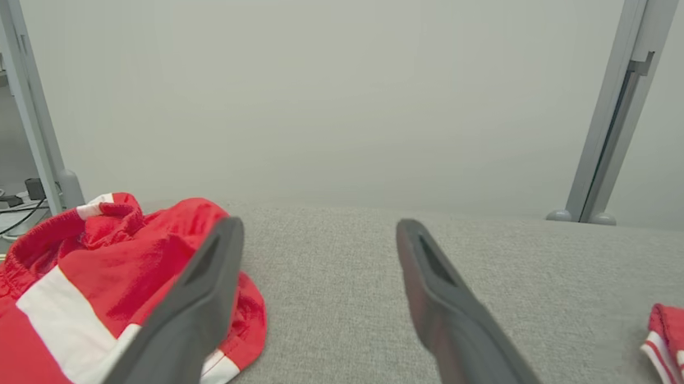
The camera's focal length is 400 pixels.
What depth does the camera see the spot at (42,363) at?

Looks like 199 millimetres.

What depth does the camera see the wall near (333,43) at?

Looks like 638 millimetres.

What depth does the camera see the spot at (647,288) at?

Looks like 296 millimetres.

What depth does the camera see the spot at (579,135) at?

Looks like 639 millimetres.

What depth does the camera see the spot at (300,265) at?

Looks like 325 millimetres.

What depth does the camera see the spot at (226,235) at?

Looks like 93 millimetres.

